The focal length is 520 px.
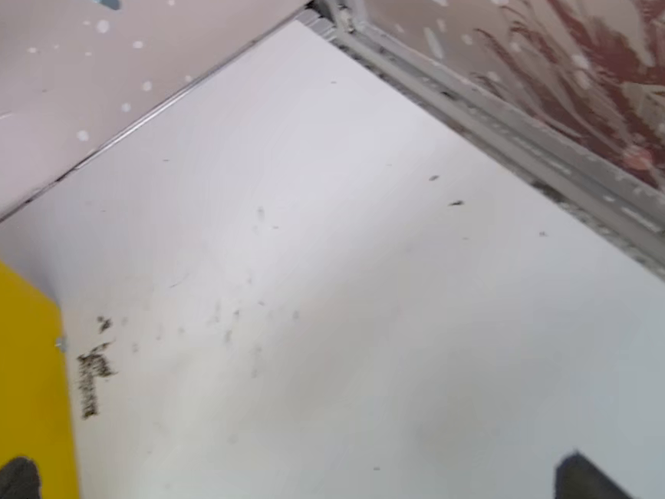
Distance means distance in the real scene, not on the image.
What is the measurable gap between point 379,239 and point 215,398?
12.9 centimetres

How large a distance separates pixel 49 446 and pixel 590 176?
1.205 feet

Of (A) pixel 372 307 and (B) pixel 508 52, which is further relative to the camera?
(B) pixel 508 52

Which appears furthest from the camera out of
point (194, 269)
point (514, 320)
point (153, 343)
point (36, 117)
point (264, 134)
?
point (36, 117)

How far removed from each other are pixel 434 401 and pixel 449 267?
0.071 m

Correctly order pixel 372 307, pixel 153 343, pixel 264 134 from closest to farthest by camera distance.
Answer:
pixel 372 307 → pixel 153 343 → pixel 264 134

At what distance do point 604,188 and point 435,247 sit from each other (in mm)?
129

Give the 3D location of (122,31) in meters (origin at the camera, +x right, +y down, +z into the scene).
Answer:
(-0.202, -0.194, 0.464)

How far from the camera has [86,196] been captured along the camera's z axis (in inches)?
17.57

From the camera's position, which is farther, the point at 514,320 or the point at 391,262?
the point at 391,262

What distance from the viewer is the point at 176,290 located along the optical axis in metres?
0.352

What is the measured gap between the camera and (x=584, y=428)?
0.789 feet

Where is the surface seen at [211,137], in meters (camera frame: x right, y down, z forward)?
(-0.106, -0.091, 0.436)

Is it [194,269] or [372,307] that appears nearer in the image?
[372,307]

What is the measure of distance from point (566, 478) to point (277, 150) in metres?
0.330

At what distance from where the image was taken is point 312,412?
279mm

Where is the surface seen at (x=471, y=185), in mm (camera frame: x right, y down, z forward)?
(85, -38, 326)

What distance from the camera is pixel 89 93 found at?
18.98 inches

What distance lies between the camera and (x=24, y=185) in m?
0.498

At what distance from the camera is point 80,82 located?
472 mm

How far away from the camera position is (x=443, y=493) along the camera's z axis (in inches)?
9.60

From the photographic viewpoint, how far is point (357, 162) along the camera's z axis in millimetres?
366

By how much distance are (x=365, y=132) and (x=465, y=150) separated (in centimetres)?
7.6
